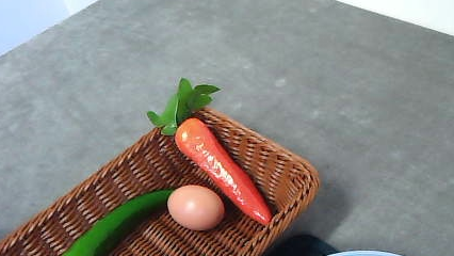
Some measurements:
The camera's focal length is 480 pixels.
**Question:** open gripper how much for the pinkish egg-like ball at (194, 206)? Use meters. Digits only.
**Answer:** 0.054

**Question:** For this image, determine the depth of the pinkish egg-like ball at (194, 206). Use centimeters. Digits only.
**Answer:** 45.8

